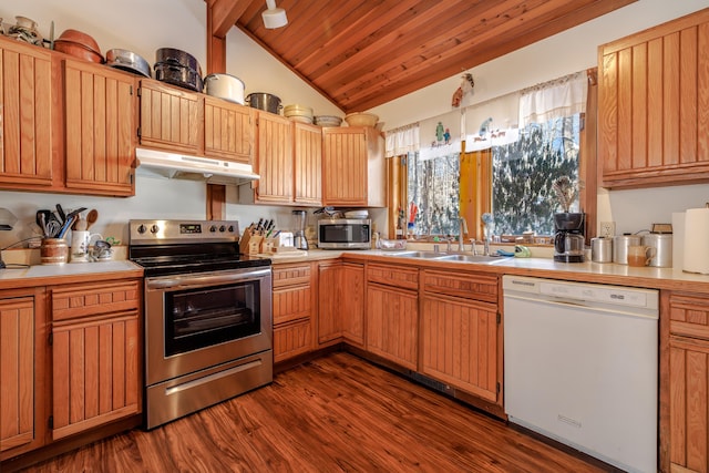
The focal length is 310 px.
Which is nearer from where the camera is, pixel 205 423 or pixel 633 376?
pixel 633 376

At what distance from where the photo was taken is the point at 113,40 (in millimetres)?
2391

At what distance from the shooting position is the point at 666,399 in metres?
1.37

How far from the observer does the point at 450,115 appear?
2926mm

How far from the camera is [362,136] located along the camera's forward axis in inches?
131

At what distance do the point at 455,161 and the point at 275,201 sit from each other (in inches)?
69.1

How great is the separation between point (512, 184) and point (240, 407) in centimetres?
264

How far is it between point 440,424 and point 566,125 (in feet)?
7.29

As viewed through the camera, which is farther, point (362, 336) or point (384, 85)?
point (384, 85)

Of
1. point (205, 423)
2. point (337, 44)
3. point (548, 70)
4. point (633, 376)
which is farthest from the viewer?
point (337, 44)

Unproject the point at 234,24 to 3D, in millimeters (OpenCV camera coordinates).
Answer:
(-1146, -2018, 2982)

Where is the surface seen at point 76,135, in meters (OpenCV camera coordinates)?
(-1.75, -0.64, 1.97)

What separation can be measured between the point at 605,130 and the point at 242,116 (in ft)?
8.59

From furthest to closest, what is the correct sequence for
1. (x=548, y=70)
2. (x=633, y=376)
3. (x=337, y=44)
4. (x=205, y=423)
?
(x=337, y=44) > (x=548, y=70) > (x=205, y=423) > (x=633, y=376)

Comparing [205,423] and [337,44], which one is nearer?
[205,423]

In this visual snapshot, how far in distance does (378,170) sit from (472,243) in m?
1.33

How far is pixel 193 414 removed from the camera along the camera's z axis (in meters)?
2.01

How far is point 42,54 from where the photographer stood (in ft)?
6.05

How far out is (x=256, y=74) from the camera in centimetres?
320

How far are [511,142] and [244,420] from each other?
2771 millimetres

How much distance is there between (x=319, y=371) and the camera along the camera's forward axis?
8.52 feet

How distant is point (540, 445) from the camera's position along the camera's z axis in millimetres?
1701

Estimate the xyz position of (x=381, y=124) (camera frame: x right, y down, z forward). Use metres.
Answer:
(0.31, -1.28, 3.58)
